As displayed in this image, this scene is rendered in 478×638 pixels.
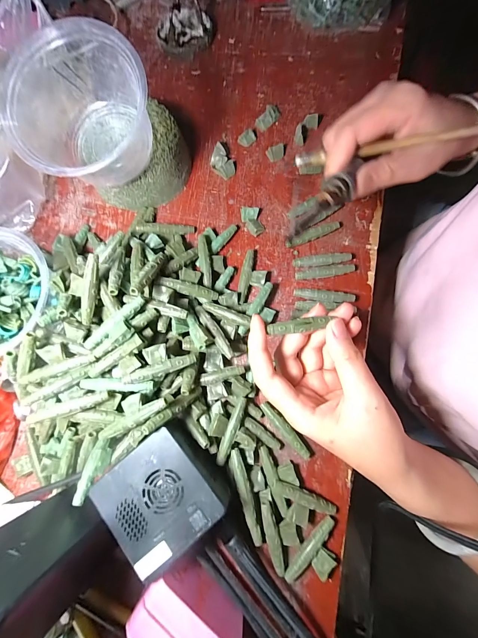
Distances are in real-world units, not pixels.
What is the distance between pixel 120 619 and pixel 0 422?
18.6cm

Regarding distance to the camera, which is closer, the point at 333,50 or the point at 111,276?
the point at 111,276

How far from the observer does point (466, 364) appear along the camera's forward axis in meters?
0.192

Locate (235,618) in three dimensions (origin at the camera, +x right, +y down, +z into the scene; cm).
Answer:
(-0.2, 21.8, 19.9)

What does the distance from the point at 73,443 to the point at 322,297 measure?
0.249 metres

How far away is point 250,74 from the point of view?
33.2 cm

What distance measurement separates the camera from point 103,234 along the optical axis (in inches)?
11.65

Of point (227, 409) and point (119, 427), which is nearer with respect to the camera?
point (119, 427)

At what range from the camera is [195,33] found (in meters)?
0.340

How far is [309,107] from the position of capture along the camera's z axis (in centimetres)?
32.1

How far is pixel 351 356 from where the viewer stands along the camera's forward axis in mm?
193

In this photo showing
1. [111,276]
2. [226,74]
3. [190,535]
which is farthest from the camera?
[226,74]

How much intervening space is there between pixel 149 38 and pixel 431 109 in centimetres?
36.6

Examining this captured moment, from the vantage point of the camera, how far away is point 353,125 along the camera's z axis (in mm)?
204

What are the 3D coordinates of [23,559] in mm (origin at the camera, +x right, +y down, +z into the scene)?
(-117, 131, 149)

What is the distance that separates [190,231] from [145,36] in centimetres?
29.1

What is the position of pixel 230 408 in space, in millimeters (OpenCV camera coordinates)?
(-7, 79, 243)

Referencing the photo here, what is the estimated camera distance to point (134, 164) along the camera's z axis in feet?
0.839

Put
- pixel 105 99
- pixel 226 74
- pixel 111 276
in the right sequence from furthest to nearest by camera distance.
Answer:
pixel 226 74
pixel 105 99
pixel 111 276

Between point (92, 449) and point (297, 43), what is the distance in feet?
1.648

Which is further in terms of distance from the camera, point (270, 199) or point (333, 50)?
point (333, 50)

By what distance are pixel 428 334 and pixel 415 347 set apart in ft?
0.082

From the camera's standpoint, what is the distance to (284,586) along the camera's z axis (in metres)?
0.219
